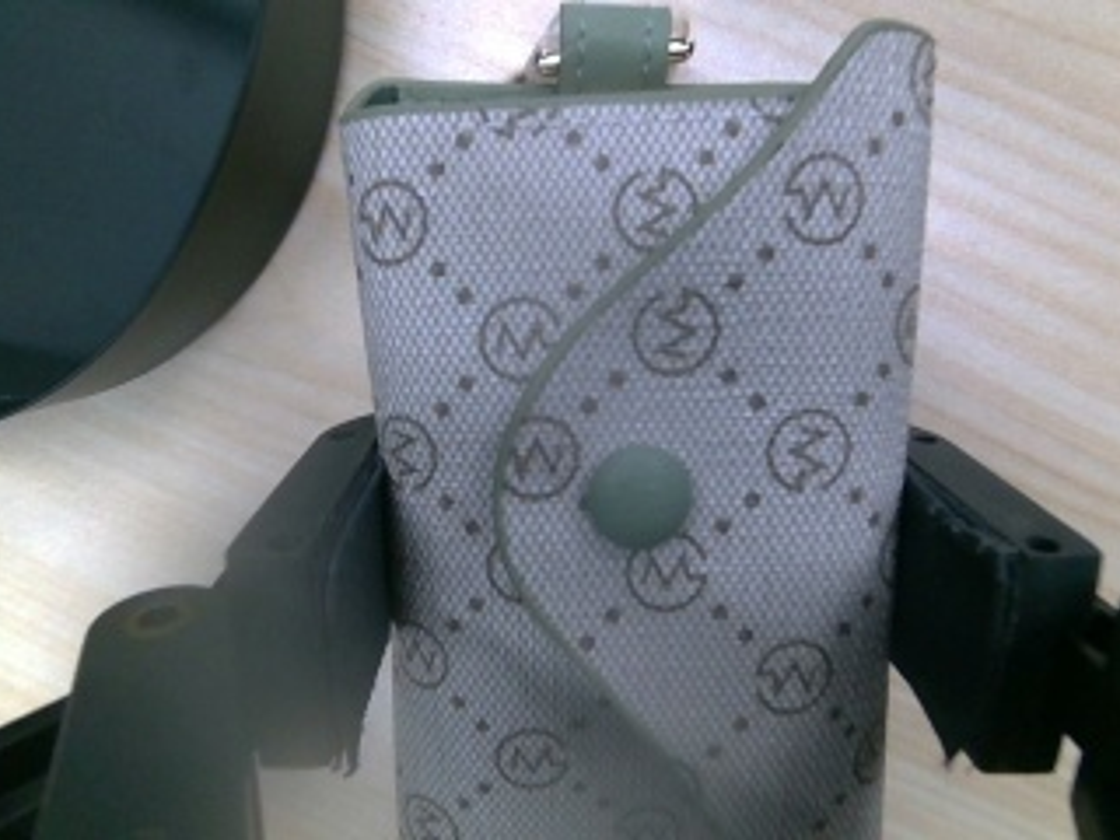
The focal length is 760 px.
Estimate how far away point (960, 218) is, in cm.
12.7
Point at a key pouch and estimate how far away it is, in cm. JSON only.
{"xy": [642, 239], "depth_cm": 7.3}
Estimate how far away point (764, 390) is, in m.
0.075
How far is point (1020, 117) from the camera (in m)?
0.123
